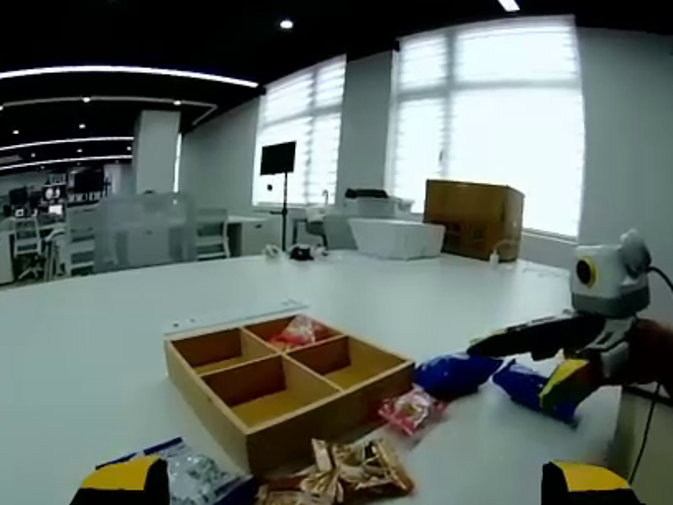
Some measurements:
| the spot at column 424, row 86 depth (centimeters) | 285.7 |
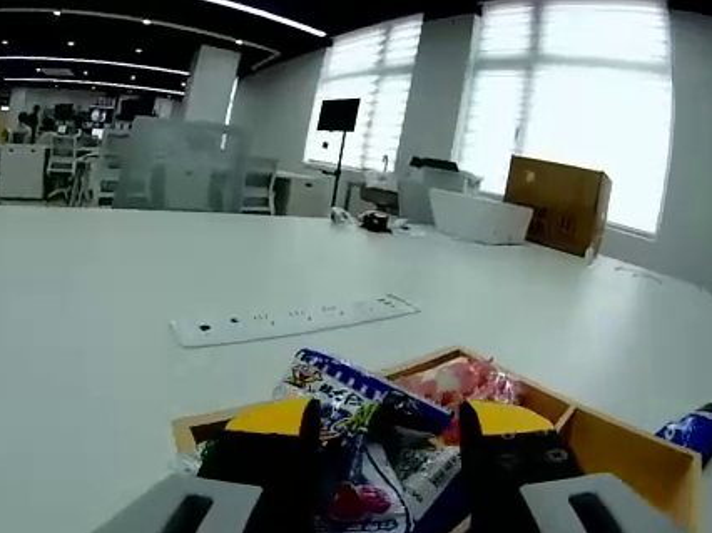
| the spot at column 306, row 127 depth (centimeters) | 451.3 |
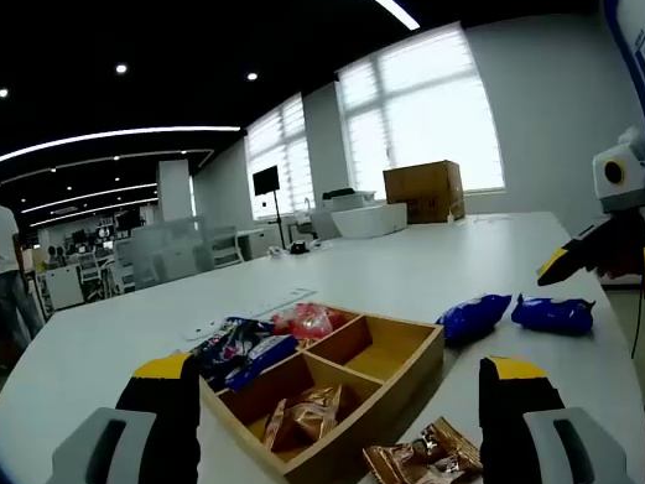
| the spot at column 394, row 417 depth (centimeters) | 16.9 |
